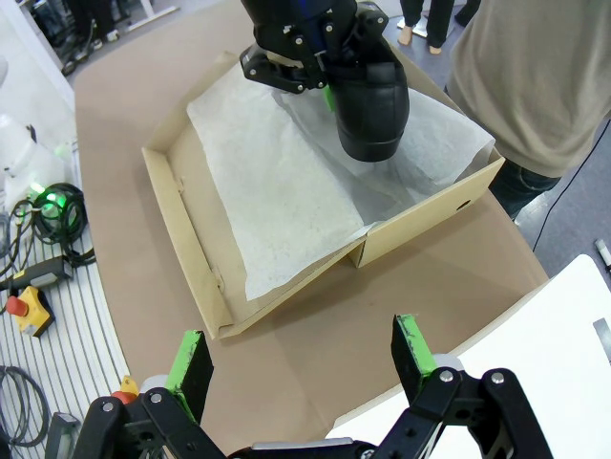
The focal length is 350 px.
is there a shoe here yes
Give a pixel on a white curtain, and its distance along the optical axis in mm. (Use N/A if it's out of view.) N/A
